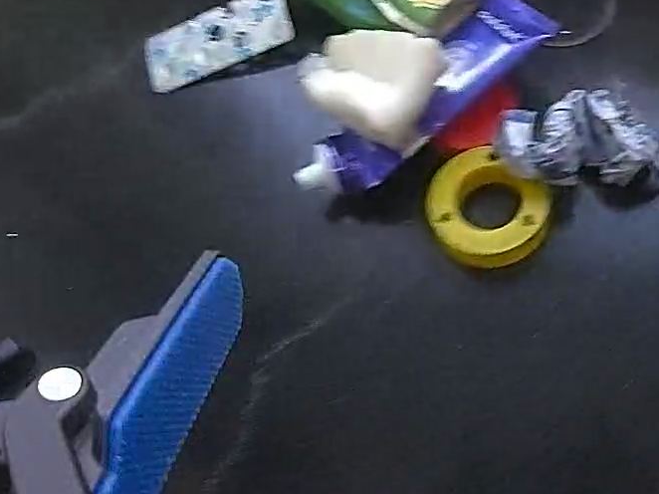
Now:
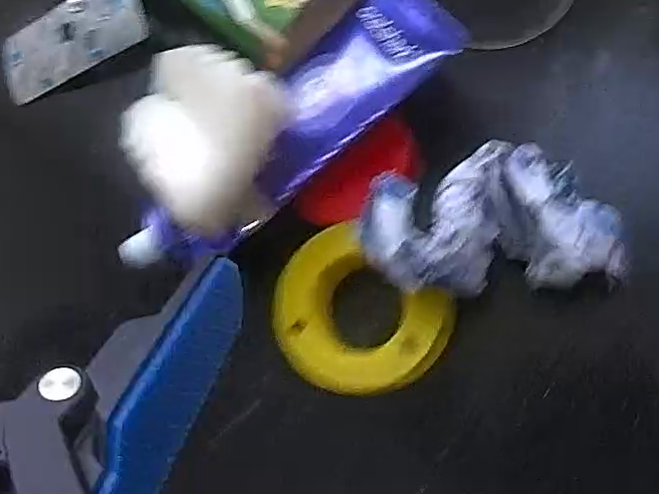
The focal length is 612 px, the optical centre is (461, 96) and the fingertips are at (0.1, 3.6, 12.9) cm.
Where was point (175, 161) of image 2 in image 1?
[372, 97]
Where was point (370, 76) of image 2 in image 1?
[493, 52]
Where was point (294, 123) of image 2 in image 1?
[442, 82]
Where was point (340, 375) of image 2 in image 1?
[476, 246]
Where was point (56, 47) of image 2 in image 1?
[204, 45]
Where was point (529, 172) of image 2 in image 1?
[602, 104]
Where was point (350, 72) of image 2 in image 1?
[478, 50]
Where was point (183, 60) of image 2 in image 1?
[358, 39]
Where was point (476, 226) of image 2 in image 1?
[572, 136]
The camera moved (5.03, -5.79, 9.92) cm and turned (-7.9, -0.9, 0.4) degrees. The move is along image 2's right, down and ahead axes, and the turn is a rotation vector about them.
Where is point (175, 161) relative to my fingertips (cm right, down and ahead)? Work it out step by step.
In image 1: (372, 97)
Lens distortion: too large to triangulate
Estimated depth ≈ 17.1 cm
Right of the camera ≈ -8.7 cm
Down from the camera ≈ 2.0 cm
Offset = (right, down, depth) - fingertips = (-8.7, 2.0, 17.1) - (0.1, 3.6, 12.9) = (-8.8, -1.6, 4.2) cm
Between the fingers? no
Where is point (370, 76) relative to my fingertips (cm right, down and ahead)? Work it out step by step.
In image 1: (493, 52)
Lens distortion: small
With the camera's turn undone = (493, 52) rotated by (7.9, 0.9, -0.4) degrees = (503, -35)
Shift in x = 503 - 370 = 133 px
Pixels from centre = 503 - 461 = 42 px
Depth = (focal length · move right - pixels from centre · move ahead) / shift = (612 · 5.03 - 42 · 9.92) / 133 = (3078.36 - 416.64) / 133 = 2661.72 / 133 = 20.0 cm
Right of the camera = (x - centre x) · depth / focal length = (370 - 461) · 20.0 / 612 = -3.0 cm
Down from the camera = (y - centre y) · depth / focal length = (76 - 96) · 20.0 / 612 = -0.7 cm
Offset = (right, down, depth) - fingertips = (-3.0, -0.7, 20.0) - (0.1, 3.6, 12.9) = (-3.1, -4.3, 7.1) cm
Between the fingers? no
